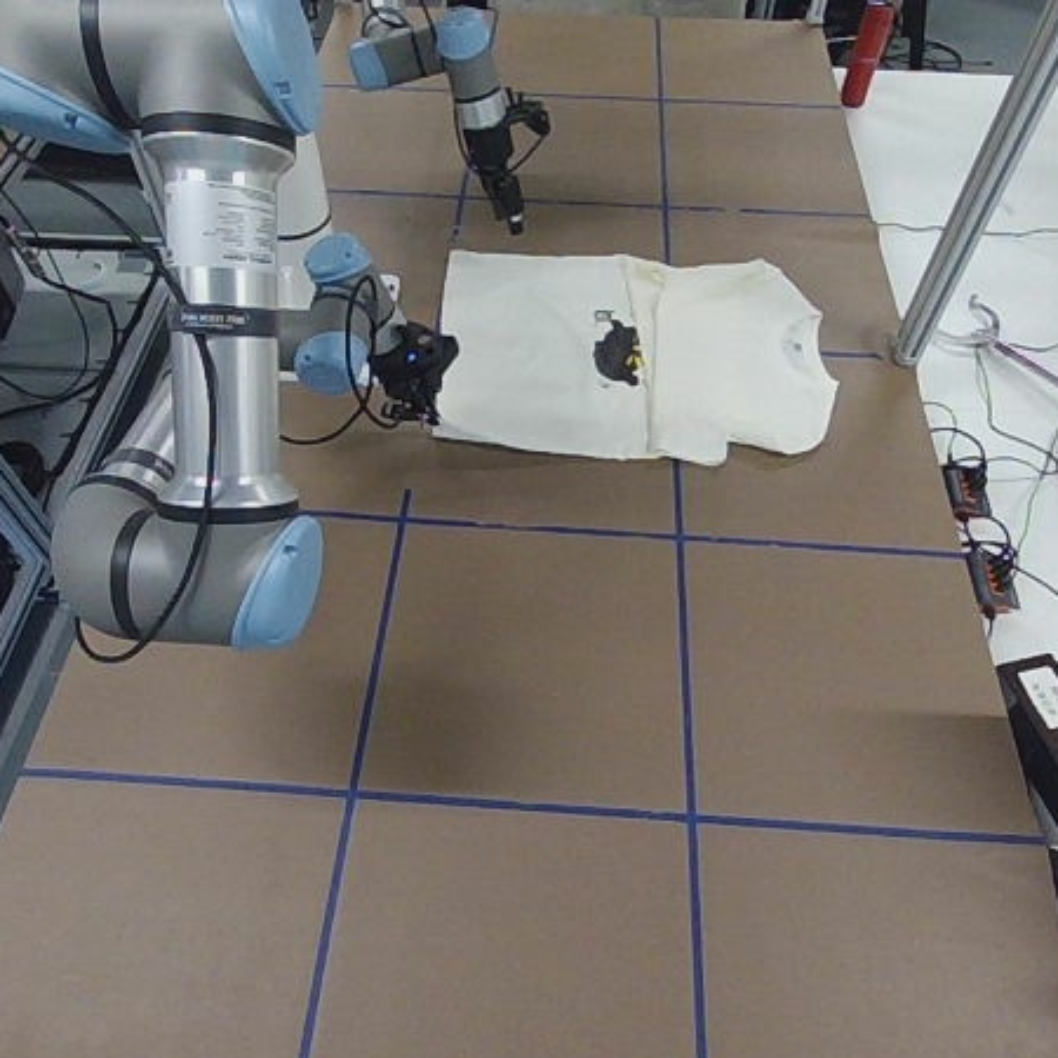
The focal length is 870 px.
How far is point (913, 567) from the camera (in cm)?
121.7
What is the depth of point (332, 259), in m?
1.033
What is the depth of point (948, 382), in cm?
157.5
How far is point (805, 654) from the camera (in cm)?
113.8
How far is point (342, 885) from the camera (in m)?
0.968
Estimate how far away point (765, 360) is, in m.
1.453
